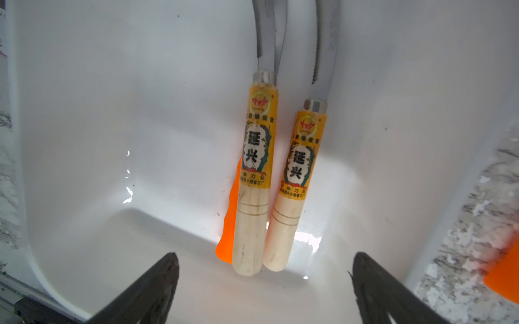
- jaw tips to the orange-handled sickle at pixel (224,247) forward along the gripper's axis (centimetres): 5
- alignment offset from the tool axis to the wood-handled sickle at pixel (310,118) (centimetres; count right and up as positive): [4, 5]
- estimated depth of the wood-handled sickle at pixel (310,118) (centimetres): 13
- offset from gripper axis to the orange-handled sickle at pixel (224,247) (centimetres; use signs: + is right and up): [-3, -5]
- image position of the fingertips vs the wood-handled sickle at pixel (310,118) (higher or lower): lower
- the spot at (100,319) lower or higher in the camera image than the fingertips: lower
